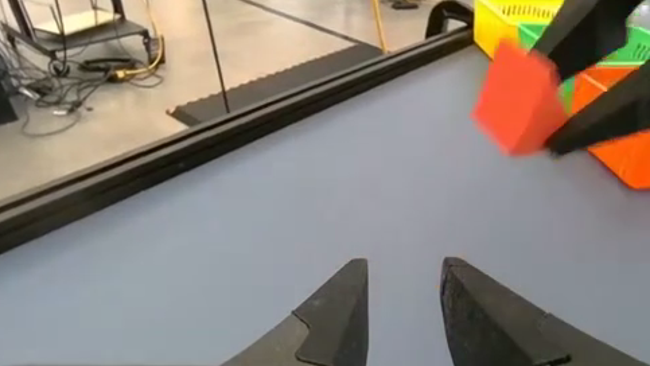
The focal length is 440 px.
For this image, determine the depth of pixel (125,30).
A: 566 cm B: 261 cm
B
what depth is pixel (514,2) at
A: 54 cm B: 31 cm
A
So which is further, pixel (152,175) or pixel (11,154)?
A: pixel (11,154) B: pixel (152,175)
A
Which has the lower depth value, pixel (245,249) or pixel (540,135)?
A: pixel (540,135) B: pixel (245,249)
A
